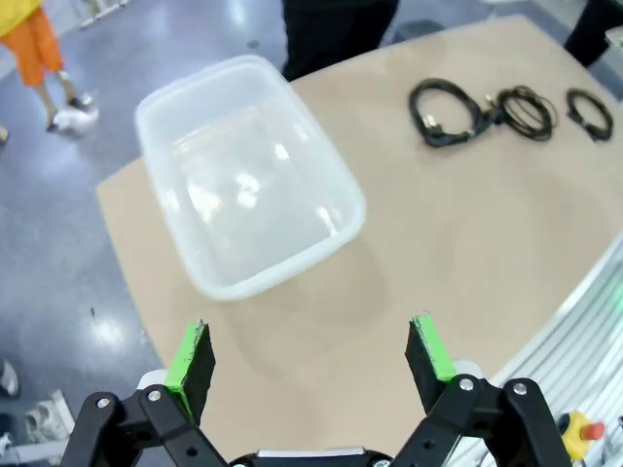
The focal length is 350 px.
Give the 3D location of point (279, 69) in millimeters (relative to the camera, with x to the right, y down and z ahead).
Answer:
(-175, -959, 1832)

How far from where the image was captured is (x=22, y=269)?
54.93 inches

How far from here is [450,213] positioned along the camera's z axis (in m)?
0.52

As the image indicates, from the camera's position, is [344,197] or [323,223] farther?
[323,223]

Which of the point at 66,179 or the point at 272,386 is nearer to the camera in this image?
the point at 272,386

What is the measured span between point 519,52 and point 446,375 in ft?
3.01

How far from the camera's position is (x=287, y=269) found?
0.37 metres

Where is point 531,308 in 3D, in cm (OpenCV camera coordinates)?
(33.9, 10.6, 46.1)

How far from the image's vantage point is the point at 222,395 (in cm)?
42.0

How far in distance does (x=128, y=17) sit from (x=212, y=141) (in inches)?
102.45

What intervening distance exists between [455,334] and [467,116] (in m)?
0.40

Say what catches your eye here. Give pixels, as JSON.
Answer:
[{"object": "clear bin", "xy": [248, 175]}]

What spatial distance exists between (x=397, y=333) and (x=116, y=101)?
207.9 centimetres

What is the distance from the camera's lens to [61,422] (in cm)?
110.1

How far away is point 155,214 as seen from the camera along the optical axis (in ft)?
1.68

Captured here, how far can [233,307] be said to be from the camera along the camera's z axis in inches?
18.23

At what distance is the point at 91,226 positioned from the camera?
1.49 metres

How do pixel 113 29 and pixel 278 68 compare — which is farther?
pixel 113 29
